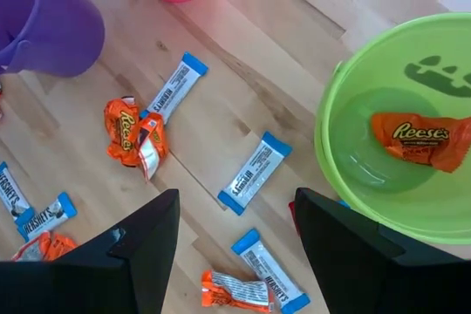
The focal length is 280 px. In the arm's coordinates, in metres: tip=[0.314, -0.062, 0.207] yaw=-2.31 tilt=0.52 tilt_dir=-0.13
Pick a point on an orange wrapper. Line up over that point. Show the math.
Orange wrapper: pixel (426, 140)
Going straight down, the gripper lands at: (286, 183)
Error right in the picture ≈ 0.127 m
Error up in the picture ≈ 0.040 m
Picture right, in the arm's axes = (cos(yaw), sin(yaw)) = (cos(-2.31), sin(-2.31)) = (-0.674, -0.739)
Picture up, in the arm's axes = (-sin(yaw), cos(yaw)) = (0.739, -0.674)
Move = error right * picture right + error up * picture up = 0.127 * (-0.674, -0.739) + 0.040 * (0.739, -0.674) = (-0.056, -0.121) m
Goal = tip + move = (0.314, -0.062) + (-0.056, -0.121) = (0.258, -0.183) m
Length of the move = sqrt((-0.056)^2 + (-0.121)^2) = 0.133 m
Already lined up (within 0.02 m)? 0.133 >= 0.02, so no
